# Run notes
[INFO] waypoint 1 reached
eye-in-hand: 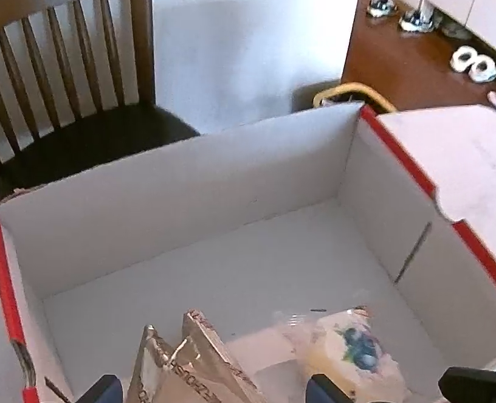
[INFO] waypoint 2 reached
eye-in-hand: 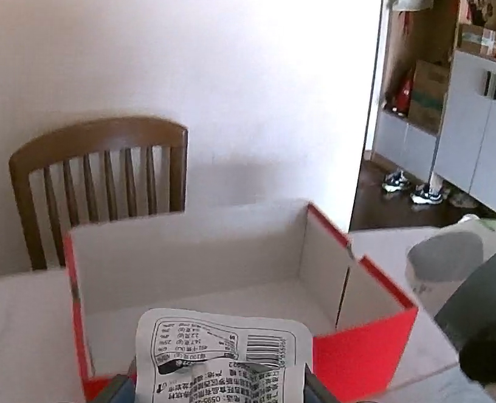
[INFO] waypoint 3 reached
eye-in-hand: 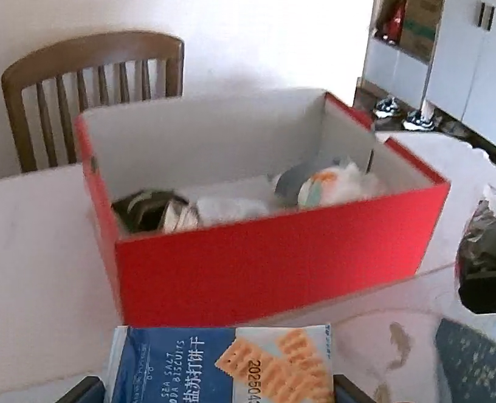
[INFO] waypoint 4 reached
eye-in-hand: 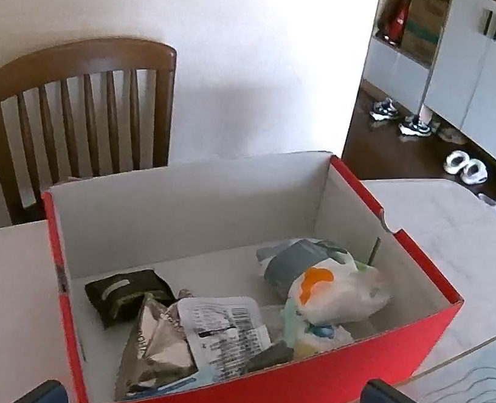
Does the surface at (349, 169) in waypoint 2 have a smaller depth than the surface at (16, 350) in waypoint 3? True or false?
False
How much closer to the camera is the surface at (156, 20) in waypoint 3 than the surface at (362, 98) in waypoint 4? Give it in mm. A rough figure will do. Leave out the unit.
1871
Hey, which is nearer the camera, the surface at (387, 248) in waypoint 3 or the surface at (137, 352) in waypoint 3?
surface at (137, 352) in waypoint 3
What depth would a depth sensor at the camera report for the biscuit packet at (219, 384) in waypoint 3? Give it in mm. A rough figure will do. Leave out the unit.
131
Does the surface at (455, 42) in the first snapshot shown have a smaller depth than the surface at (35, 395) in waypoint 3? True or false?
False
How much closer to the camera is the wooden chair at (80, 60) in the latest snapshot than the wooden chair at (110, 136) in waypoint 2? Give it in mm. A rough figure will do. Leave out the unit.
149
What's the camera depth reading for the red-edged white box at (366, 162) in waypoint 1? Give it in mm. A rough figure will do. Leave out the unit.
353
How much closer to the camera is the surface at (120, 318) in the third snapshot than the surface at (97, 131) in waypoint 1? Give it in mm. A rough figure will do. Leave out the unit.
615
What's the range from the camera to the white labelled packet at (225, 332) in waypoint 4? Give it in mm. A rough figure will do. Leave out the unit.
336
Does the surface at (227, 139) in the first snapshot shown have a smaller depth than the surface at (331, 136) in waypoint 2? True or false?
True
